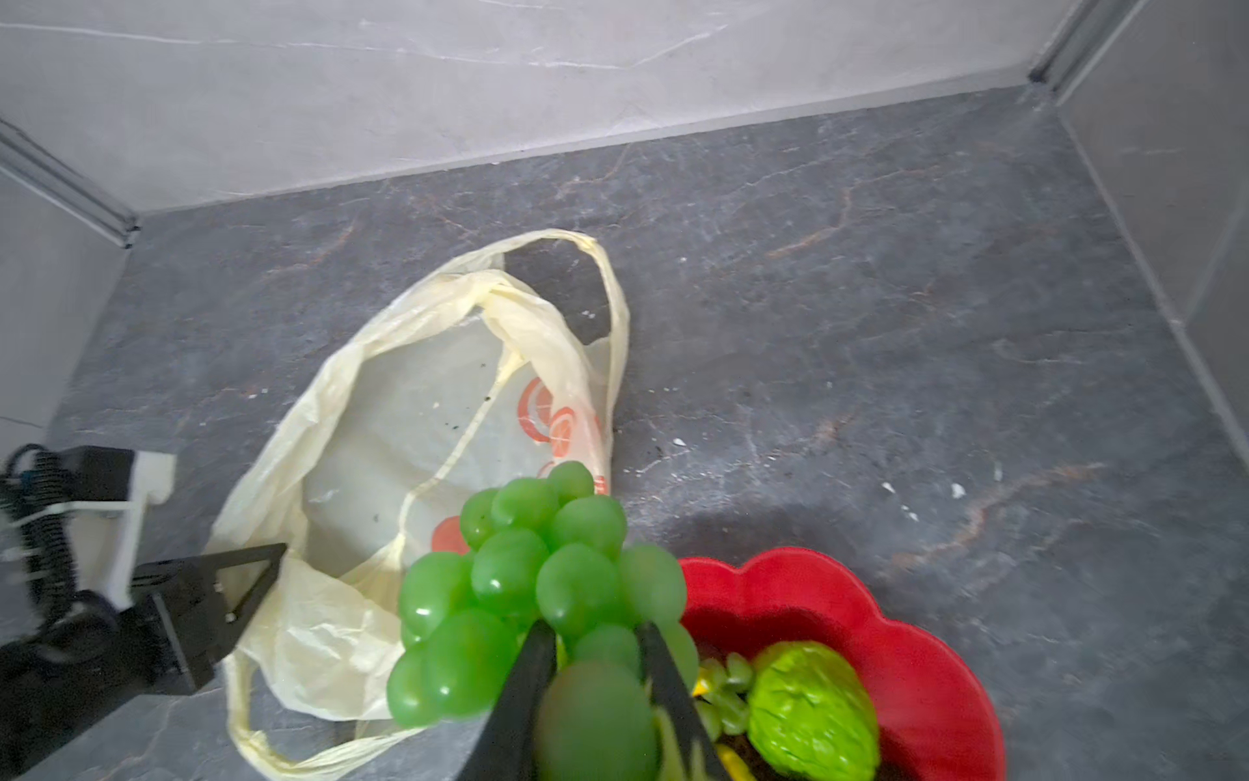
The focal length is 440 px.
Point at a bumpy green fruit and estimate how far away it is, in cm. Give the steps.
Position in the image: (810, 710)
Opposite edges: (748, 711), (875, 711)
Size in the image = 875 - 748 = 127 px
Actual size ~ 7.0 cm
Distance from the camera = focal length * actual size / size in the image = 440 * 7.0 / 127 = 24.3 cm
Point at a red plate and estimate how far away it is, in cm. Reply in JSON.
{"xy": [879, 649], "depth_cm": 27.9}
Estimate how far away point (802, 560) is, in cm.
28.9
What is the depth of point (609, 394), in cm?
38.5
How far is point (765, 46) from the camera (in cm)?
44.4
